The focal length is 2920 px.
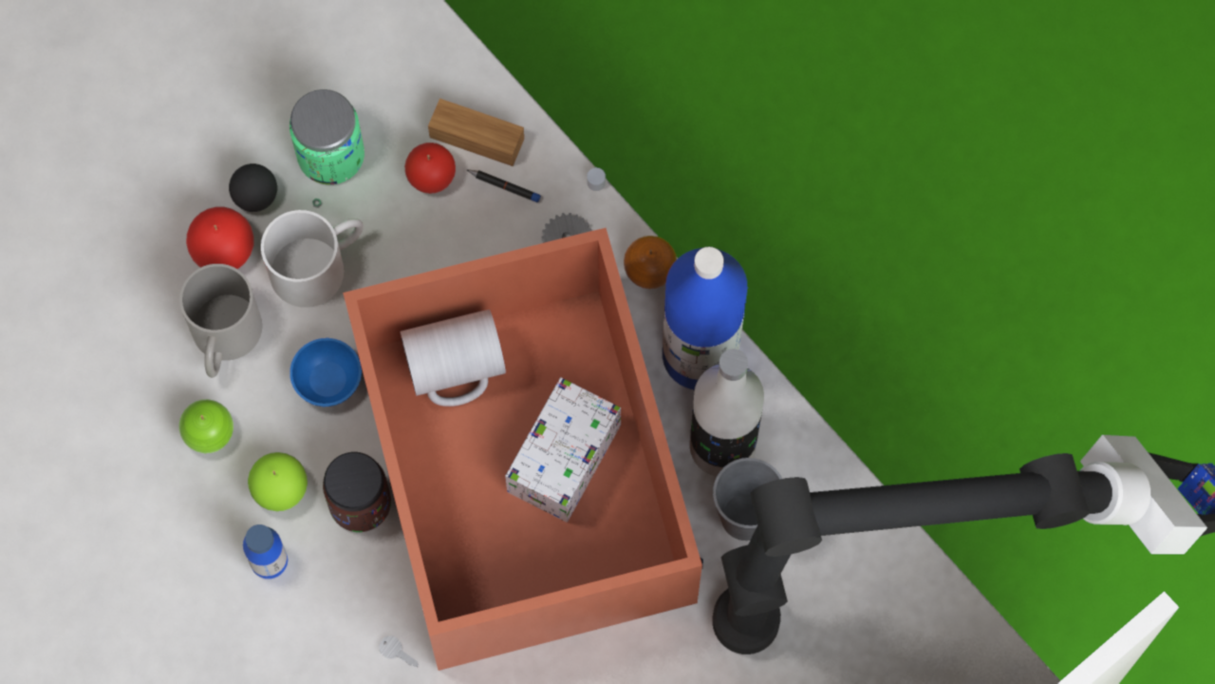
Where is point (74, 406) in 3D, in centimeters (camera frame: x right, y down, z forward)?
(-61.3, 7.4, 335.5)

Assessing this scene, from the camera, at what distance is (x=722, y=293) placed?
3118 mm

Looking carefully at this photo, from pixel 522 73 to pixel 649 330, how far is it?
886 millimetres

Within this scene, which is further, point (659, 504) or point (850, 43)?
point (850, 43)

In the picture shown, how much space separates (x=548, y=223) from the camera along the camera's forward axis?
11.214ft

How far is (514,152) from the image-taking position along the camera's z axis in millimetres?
3430

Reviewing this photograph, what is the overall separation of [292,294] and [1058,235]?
48.85 inches

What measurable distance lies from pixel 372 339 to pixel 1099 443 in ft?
2.738

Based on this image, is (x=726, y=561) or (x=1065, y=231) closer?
(x=726, y=561)

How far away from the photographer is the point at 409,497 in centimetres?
331.8

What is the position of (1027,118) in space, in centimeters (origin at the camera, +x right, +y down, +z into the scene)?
(59.7, -31.8, 415.1)

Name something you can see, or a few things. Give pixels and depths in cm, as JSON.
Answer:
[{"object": "bowl", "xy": [326, 371], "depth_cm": 336.5}]

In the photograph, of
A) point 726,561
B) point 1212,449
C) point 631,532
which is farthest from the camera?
point 1212,449

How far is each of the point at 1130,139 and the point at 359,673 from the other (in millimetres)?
1501

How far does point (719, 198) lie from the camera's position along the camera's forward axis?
4.111m

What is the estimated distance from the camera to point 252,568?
3275 mm

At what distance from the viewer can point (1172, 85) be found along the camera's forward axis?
164.06 inches

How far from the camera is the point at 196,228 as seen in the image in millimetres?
3356
